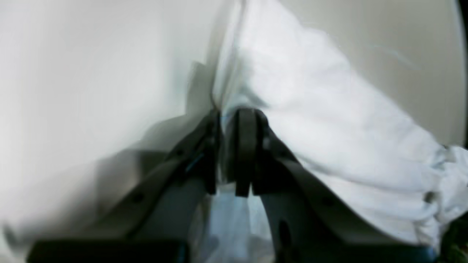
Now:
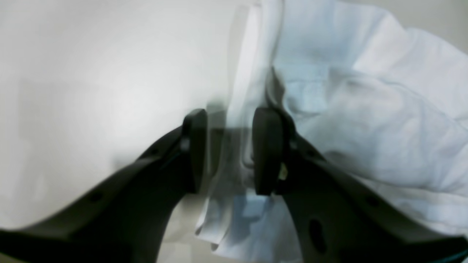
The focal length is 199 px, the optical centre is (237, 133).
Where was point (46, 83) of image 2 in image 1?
out of view
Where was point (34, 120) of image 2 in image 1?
out of view
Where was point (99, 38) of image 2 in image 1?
out of view
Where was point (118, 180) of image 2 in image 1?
on the gripper
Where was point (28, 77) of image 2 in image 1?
out of view
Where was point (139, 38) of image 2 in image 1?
out of view
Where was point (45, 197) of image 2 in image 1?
out of view
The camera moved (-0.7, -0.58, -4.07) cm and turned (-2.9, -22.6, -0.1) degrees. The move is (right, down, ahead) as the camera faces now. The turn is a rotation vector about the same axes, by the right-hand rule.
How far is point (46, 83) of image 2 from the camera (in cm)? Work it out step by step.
In image 1: out of view, so can't triangulate
Estimated depth: about 13.2 cm
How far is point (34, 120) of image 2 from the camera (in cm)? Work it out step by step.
In image 1: out of view, so can't triangulate
Estimated depth: about 13.5 cm
